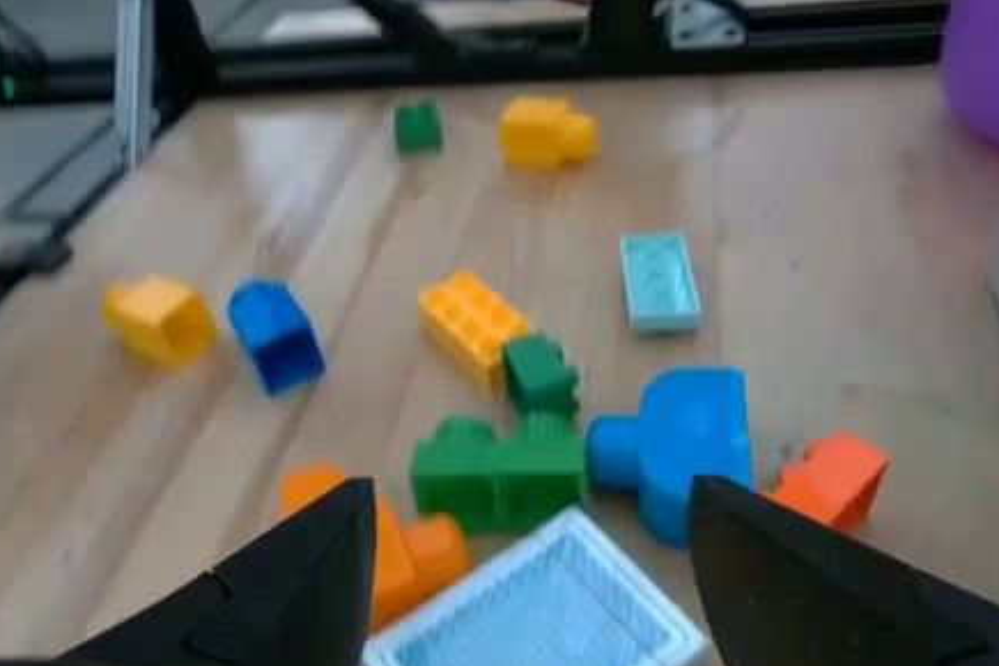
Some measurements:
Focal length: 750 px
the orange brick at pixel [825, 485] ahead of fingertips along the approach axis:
12 cm
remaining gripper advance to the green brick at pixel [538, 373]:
19 cm
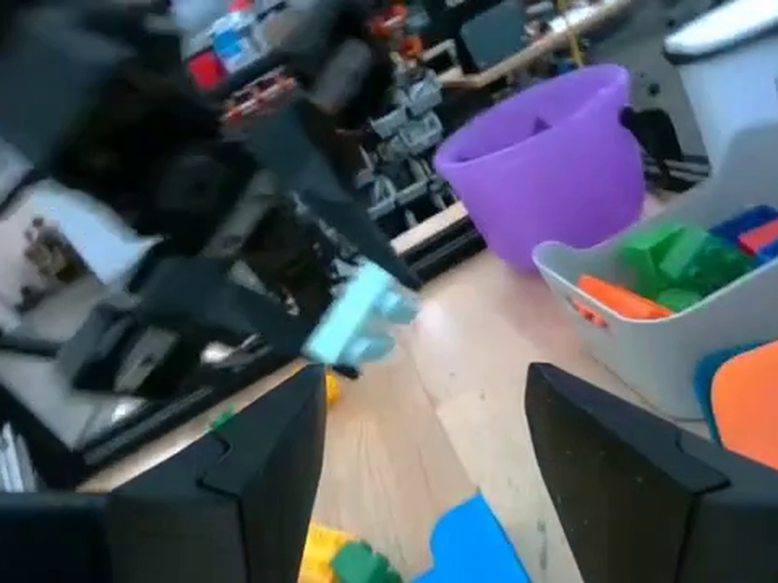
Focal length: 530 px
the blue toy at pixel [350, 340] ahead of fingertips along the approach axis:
5 cm
